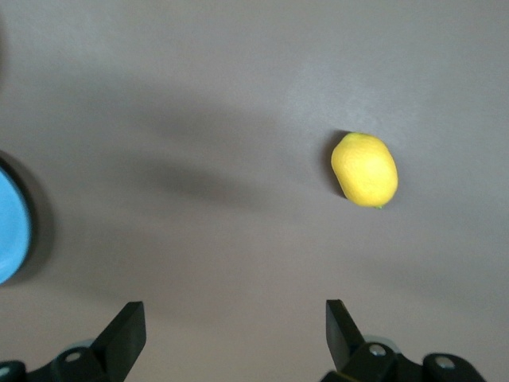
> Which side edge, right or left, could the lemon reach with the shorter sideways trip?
Right.
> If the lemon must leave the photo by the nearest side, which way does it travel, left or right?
Right.
